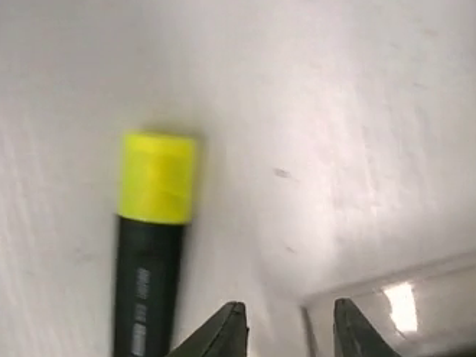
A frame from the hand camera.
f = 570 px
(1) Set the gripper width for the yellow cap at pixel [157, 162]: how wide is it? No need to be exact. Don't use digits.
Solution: Three centimetres.
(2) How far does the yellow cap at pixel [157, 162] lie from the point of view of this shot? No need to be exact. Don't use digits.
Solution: Twenty-one centimetres.
